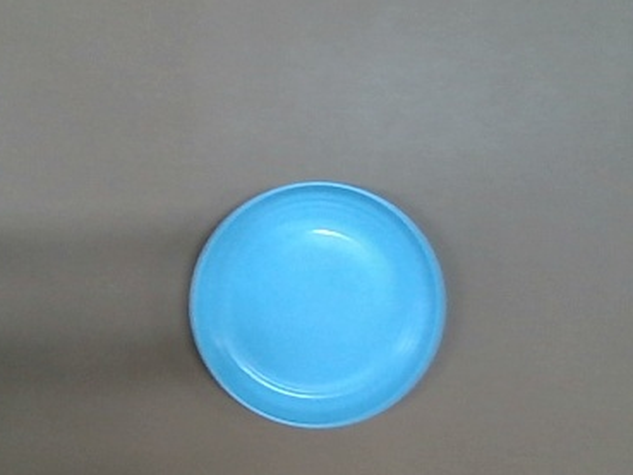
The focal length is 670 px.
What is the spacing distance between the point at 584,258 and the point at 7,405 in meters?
0.495

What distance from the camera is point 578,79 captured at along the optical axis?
0.532m

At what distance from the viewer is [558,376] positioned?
55.9 cm

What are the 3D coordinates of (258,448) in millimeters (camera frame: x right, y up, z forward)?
(-50, -180, 556)

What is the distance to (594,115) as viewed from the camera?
536mm

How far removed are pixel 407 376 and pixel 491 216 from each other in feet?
0.475

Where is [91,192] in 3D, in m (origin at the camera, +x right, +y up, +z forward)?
(-0.180, 0.036, 0.526)

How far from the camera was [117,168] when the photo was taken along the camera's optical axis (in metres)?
0.525

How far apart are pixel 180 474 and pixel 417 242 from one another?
28.1 cm

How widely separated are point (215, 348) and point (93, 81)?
0.760 feet

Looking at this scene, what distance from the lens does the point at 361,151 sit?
20.90 inches

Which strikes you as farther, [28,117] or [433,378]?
[433,378]

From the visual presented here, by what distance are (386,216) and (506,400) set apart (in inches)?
7.44

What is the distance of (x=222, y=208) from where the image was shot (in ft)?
1.744

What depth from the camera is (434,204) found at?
53.8 cm

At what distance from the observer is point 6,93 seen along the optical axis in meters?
0.515

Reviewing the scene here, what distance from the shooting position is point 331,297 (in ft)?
1.771

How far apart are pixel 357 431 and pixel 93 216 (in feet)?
0.927

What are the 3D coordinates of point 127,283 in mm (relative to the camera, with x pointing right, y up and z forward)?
(-155, -38, 535)

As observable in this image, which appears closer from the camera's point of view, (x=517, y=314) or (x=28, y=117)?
(x=28, y=117)
